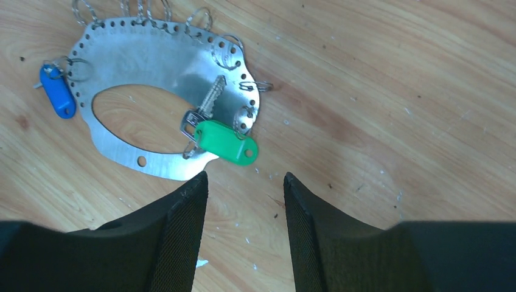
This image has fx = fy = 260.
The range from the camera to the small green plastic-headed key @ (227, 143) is 187 mm.
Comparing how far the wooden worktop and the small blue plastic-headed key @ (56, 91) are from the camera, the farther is the small blue plastic-headed key.
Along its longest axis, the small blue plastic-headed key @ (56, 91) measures 51 mm.
